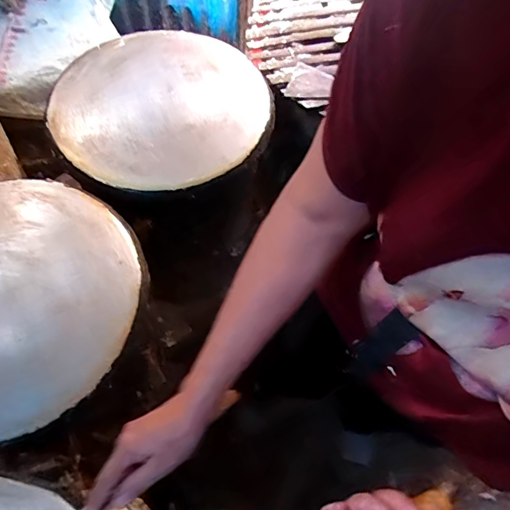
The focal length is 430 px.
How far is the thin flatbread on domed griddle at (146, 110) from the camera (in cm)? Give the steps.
Opposite edges: (46, 109), (273, 109)
Real size ≈ 40.7 cm
Size in the image = 273 - 46 = 227 px
Distance from the camera = focal length × real size / size in the image = 430 × 40.7 / 227 = 77.1 cm
